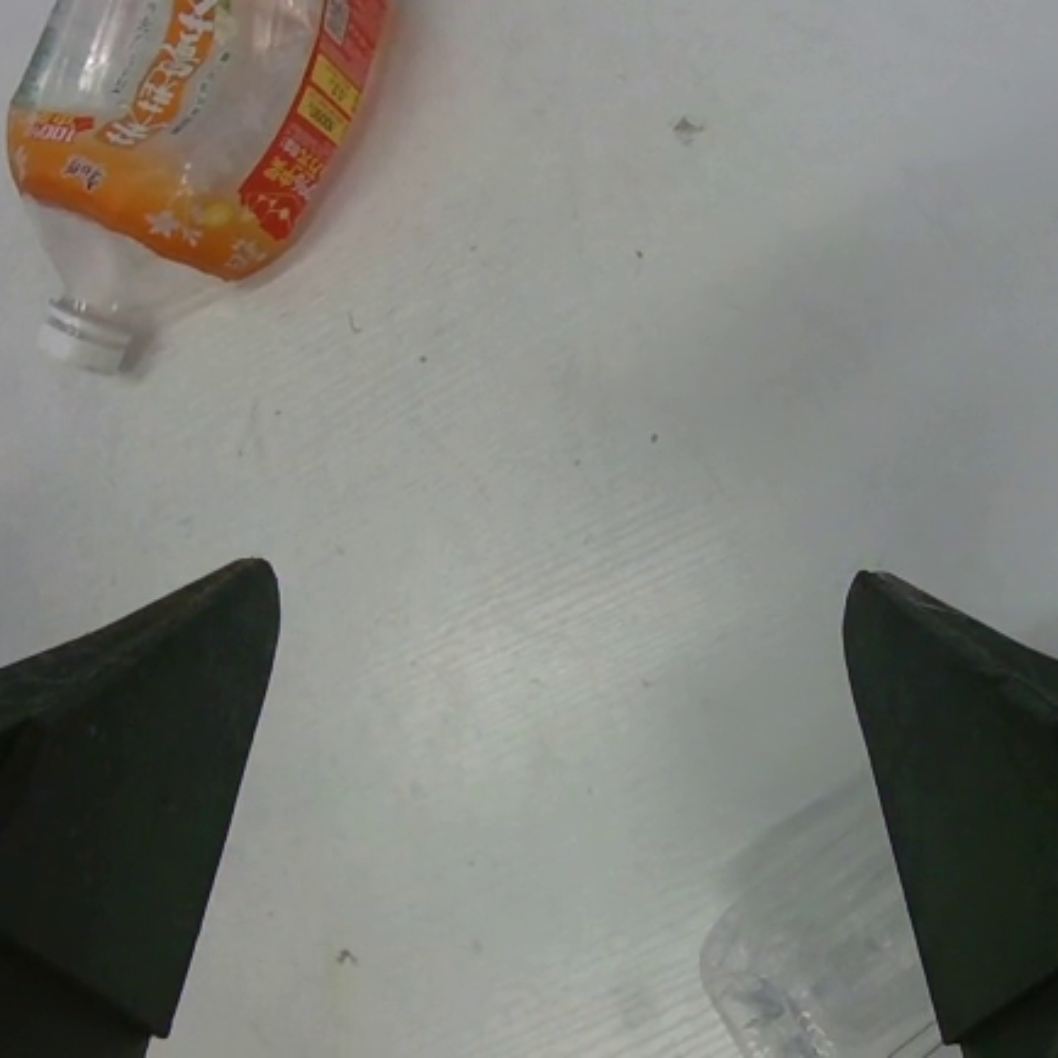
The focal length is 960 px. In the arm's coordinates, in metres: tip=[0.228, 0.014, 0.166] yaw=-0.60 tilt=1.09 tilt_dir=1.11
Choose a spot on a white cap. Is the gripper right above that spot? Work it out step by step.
White cap: pixel (74, 337)
Spot straight below the gripper: (698, 631)
Gap right in the picture ≈ -0.227 m
Gap up in the picture ≈ 0.107 m
Picture right, in the arm's axes = (cos(yaw), sin(yaw)) = (cos(-0.60), sin(-0.60)) = (0.825, -0.565)
Picture up, in the arm's axes = (-sin(yaw), cos(yaw)) = (0.565, 0.825)
Move = gap right × picture right + gap up × picture up = -0.227 × (0.825, -0.565) + 0.107 × (0.565, 0.825) = (-0.127, 0.217) m
Target = tip + move = (0.228, 0.014) + (-0.127, 0.217) = (0.101, 0.231) m
Distance to move = √((-0.127)² + 0.217²) = 0.251 m
Lined up (within 0.02 m)? 0.251 ≥ 0.02, so no
